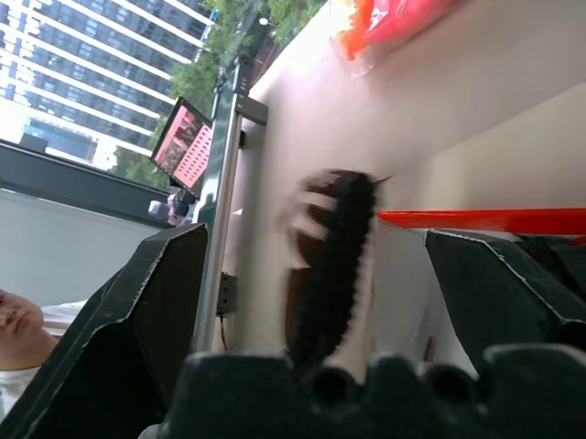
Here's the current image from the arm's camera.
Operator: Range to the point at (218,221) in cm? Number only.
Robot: 54.1
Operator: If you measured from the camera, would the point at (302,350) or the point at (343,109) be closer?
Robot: point at (302,350)
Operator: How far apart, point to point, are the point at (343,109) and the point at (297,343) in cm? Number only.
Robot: 36.6
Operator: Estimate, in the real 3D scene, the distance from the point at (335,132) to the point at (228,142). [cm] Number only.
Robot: 21.9
